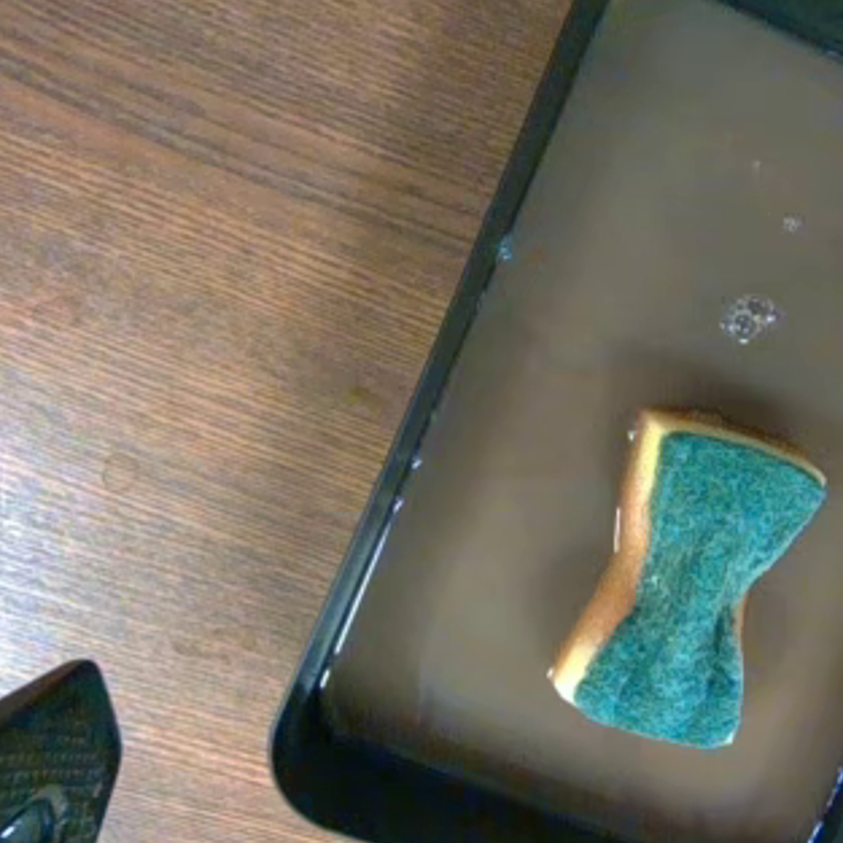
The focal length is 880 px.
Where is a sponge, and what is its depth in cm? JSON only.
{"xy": [720, 486], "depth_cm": 25.0}
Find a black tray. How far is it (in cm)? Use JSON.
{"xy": [373, 795], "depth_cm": 26.2}
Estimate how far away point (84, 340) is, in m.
0.259
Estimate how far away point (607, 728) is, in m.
0.283
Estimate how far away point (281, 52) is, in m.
0.256
